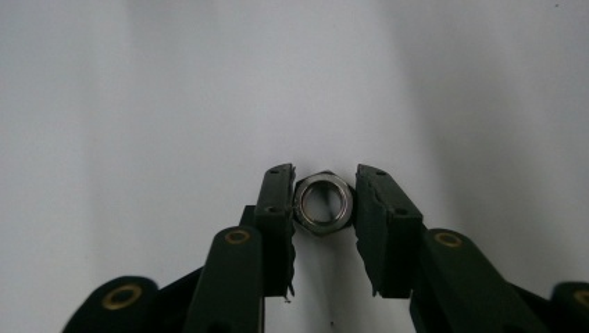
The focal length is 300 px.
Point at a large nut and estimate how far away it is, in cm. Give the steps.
Location: (325, 182)
Endpoints: (323, 172), (323, 235)
Size in pixels = 235 - 172 = 63 px
Physical size ≈ 1.9 cm
Depth = focal length × physical size / size in pixels = 300 × 1.9 / 63 = 9.0 cm
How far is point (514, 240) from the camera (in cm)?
10.5
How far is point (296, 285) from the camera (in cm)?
10.9
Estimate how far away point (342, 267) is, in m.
0.108
